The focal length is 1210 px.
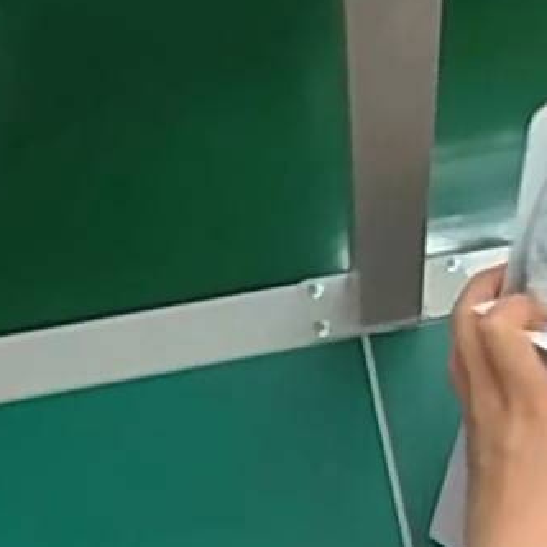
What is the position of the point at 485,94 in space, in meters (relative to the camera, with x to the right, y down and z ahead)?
(0.167, -0.141, 0.937)

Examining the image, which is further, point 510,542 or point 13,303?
point 13,303

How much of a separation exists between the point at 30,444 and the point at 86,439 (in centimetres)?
3.2

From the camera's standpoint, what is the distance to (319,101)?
96.2 centimetres

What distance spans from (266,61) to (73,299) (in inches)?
9.50

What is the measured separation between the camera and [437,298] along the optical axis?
727mm

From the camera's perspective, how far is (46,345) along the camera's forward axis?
72.3 cm

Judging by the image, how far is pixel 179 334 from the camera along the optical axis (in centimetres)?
72.0

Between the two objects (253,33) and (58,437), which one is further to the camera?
(253,33)

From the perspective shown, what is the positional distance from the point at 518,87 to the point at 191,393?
395mm

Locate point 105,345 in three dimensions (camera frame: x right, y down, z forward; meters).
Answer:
(-0.098, 0.042, 0.720)

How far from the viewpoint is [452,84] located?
925mm

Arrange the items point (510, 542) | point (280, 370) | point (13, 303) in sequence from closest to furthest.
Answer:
1. point (510, 542)
2. point (280, 370)
3. point (13, 303)

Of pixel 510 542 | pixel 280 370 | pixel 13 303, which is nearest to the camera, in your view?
pixel 510 542

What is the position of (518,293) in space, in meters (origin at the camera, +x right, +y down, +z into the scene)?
(0.101, 0.008, 0.495)

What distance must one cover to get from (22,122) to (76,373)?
26.3 centimetres

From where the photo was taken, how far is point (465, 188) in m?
1.001

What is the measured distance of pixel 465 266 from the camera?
0.725 metres

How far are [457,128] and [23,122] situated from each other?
335 mm

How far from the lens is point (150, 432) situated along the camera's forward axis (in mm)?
717

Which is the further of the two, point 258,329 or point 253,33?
point 253,33

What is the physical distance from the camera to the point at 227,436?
716mm
